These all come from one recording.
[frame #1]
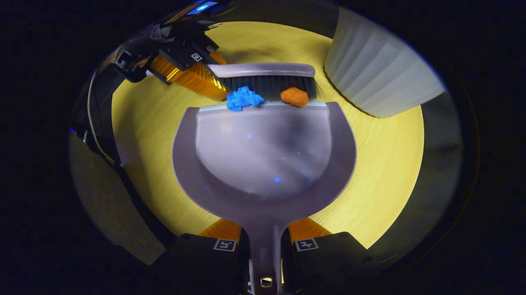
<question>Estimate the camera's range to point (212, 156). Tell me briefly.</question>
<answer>The camera is 16.6 cm from point (212, 156).</answer>
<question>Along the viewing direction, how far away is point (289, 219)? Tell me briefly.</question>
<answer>Looks like 10.3 cm.</answer>
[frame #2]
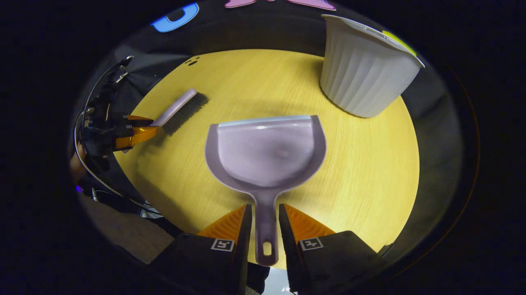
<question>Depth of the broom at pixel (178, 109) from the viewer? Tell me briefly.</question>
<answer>Roughly 19.4 cm from the viewpoint.</answer>
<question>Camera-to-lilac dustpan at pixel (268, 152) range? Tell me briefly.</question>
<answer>Looks like 18.1 cm.</answer>
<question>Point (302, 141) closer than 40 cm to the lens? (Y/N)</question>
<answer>Y</answer>
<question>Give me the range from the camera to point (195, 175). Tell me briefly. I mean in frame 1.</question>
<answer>Its depth is about 14.2 cm.</answer>
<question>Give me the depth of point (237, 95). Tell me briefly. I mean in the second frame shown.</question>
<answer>23.2 cm.</answer>
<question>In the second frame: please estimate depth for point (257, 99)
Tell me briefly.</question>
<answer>Its depth is about 22.2 cm.</answer>
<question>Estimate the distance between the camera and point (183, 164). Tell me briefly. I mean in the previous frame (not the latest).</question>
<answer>13.4 cm.</answer>
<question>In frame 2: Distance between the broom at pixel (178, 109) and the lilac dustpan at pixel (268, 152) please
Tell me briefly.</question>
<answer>The distance is about 18.4 cm.</answer>
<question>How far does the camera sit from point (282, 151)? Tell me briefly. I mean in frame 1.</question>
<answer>Roughly 16.4 cm.</answer>
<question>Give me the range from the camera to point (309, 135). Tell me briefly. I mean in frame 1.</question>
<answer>Depth: 16.4 cm.</answer>
